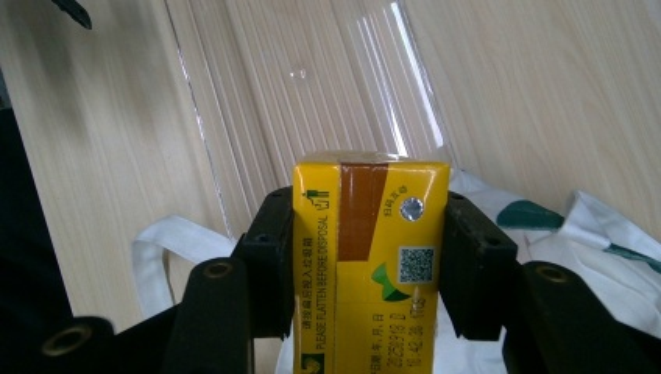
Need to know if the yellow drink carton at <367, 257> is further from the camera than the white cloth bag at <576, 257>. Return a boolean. false
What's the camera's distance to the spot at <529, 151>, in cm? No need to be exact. 30 centimetres
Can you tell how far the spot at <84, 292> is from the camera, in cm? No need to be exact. 28 centimetres
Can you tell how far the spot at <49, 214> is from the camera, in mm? 285 millimetres
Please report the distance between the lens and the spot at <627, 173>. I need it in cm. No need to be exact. 31 centimetres
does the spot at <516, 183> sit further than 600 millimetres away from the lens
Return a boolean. false
